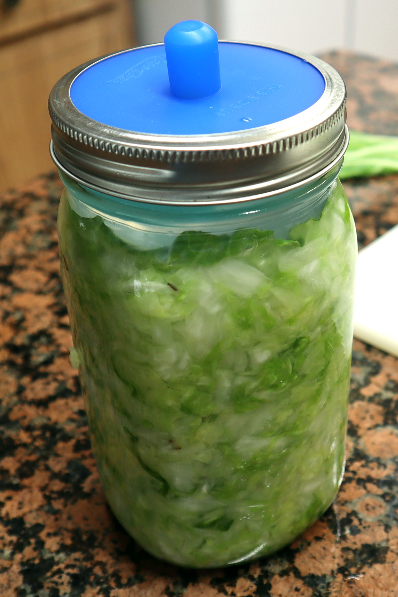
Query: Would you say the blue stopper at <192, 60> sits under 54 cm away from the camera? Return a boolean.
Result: true
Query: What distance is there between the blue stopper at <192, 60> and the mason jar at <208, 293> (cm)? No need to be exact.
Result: 7
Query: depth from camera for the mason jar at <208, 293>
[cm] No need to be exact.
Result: 28
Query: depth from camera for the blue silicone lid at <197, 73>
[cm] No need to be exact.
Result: 28
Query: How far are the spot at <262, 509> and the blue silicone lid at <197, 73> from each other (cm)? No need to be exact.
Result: 16
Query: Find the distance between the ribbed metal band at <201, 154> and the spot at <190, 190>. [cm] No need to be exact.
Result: 1
